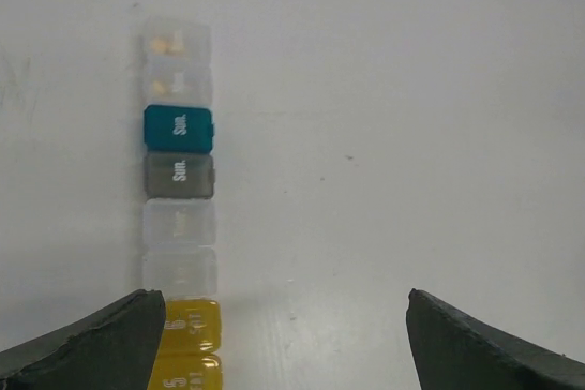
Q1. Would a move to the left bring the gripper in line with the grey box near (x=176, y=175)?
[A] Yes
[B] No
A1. [A]

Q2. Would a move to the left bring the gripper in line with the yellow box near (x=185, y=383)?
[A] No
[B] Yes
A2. [B]

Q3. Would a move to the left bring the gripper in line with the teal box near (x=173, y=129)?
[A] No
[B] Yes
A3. [B]

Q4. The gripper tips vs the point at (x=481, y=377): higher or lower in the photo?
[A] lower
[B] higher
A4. [B]

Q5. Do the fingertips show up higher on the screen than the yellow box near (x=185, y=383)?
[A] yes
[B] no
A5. [A]

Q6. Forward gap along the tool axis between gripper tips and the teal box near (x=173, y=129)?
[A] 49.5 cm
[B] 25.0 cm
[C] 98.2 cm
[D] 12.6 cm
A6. [D]

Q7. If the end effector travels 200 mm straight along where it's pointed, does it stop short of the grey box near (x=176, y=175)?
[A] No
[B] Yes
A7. [A]

